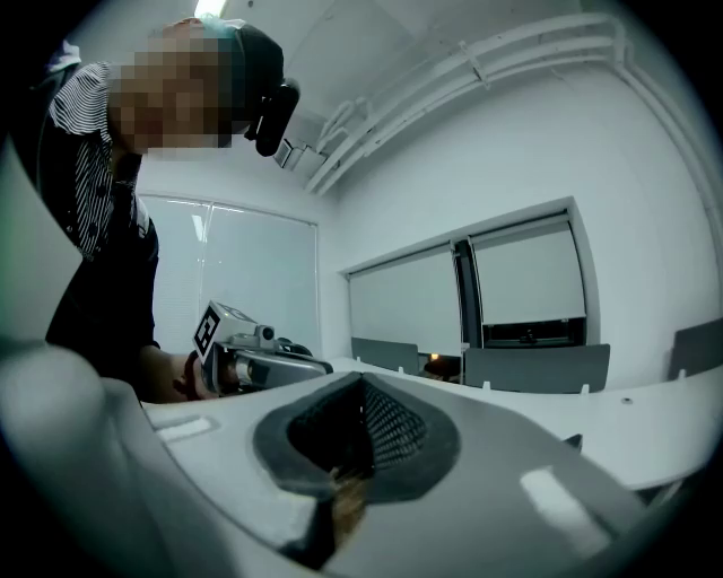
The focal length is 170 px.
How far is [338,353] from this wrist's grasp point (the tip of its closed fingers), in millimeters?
2028

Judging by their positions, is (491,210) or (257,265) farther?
(257,265)

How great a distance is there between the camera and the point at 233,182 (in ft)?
4.577

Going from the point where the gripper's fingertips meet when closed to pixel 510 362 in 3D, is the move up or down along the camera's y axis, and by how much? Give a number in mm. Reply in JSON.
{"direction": "down", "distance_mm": 369}

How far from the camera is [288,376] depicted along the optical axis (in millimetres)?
142

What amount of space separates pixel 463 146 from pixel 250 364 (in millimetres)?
1699

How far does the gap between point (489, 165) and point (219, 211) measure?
7.674 ft

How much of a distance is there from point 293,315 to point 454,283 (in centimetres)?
156.2

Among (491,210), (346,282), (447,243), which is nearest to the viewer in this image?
(491,210)

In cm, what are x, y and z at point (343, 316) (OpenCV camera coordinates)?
(-23.3, 37.1, 210.0)

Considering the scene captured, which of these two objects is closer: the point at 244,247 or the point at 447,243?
the point at 447,243

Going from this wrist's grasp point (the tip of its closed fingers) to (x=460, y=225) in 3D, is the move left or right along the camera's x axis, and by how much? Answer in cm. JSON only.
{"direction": "right", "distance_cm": 68.3}

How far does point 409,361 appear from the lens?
1249 millimetres

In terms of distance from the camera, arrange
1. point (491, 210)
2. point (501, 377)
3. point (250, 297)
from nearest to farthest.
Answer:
point (501, 377) < point (491, 210) < point (250, 297)

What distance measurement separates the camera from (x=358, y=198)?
190.5cm

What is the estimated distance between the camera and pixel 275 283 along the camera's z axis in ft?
5.346

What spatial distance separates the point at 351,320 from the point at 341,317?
0.135 meters

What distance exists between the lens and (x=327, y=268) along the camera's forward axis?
6.712 feet

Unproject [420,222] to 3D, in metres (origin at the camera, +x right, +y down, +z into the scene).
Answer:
(0.470, -0.520, 1.281)

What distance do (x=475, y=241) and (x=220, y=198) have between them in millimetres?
2366

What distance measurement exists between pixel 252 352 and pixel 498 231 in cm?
142.4

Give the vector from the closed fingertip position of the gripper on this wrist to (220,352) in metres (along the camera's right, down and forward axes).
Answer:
(-0.151, 0.020, 0.043)

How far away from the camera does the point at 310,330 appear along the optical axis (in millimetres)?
1816

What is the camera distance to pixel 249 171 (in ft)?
4.933

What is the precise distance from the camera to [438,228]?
1165 millimetres

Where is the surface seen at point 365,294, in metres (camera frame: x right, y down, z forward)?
(0.033, 0.080, 1.952)
